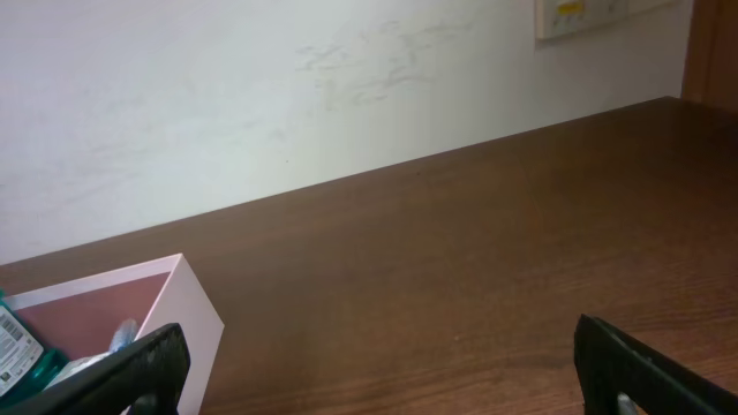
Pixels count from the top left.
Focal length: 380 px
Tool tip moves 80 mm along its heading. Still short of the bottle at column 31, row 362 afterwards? yes
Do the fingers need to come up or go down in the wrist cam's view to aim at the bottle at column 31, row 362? down
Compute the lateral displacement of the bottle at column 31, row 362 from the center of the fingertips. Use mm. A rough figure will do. left: 295 mm
